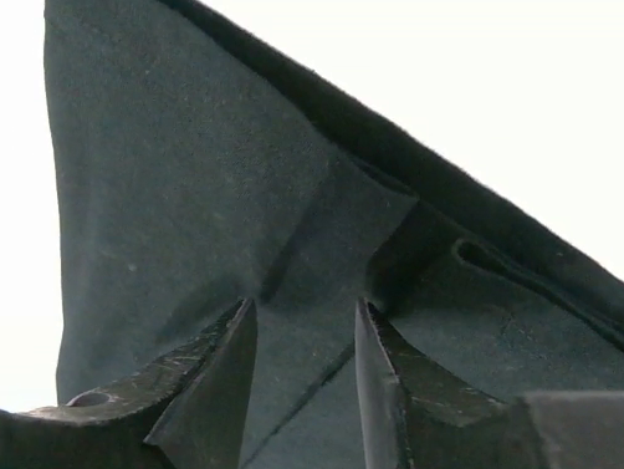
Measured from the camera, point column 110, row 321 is 20.5 cm away.
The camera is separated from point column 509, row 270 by 11.9 cm.
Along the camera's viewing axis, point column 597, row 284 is 11.4 cm out.
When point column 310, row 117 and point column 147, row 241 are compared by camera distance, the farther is point column 147, row 241.
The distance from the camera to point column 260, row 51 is 11.5 cm.
